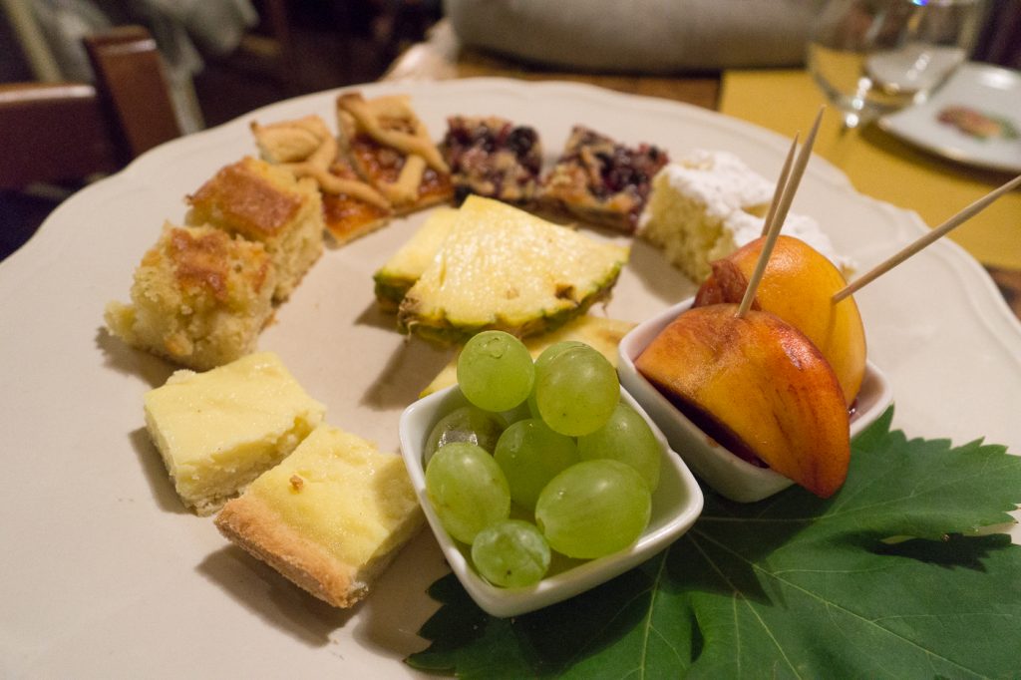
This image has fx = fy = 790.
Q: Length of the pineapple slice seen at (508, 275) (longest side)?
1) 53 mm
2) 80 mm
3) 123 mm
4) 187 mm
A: 2)
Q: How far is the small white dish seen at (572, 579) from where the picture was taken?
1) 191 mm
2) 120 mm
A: 1)
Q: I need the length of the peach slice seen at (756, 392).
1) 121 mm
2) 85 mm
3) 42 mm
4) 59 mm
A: 4)
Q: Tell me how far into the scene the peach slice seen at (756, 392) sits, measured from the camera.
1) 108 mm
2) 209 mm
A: 2)
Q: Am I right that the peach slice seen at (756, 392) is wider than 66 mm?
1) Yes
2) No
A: 2)
